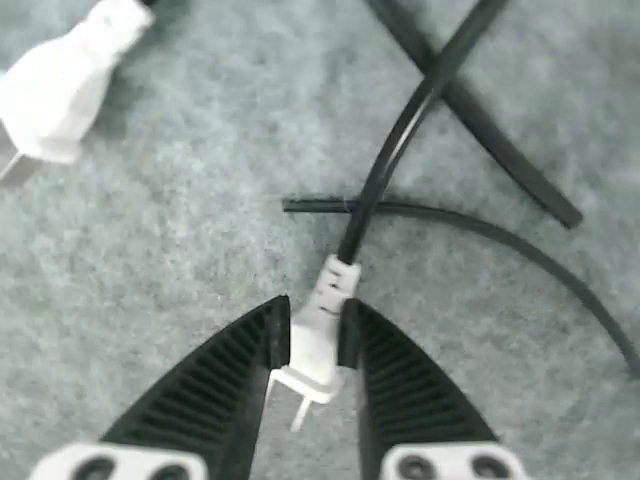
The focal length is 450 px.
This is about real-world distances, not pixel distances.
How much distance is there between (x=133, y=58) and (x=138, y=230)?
4.4 centimetres

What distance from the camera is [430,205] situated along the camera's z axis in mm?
122

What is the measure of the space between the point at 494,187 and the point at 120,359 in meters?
0.12

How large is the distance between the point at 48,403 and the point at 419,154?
140 millimetres

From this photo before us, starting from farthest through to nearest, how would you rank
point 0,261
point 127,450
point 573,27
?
point 0,261 → point 573,27 → point 127,450

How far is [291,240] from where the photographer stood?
125mm

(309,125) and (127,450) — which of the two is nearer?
(127,450)

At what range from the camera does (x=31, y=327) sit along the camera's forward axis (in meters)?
0.14

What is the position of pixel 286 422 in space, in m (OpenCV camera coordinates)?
(-0.015, 0.061, 0.151)

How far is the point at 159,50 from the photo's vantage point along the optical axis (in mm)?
106

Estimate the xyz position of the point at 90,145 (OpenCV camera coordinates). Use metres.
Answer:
(-0.061, -0.024, 0.114)

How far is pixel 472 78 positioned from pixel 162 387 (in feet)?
0.32

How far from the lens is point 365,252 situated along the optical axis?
0.13m

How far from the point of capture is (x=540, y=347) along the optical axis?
14.0 centimetres

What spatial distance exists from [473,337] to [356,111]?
7.7 cm

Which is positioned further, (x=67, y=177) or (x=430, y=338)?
(x=430, y=338)

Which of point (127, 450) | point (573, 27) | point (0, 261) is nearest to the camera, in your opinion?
point (127, 450)

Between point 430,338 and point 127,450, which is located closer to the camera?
point 127,450

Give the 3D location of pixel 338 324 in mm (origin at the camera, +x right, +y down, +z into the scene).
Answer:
(2, 23, 122)

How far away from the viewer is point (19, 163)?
116 mm

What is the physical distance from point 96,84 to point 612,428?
0.18 metres

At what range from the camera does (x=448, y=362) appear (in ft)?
0.47

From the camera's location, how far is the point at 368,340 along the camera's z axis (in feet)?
0.35
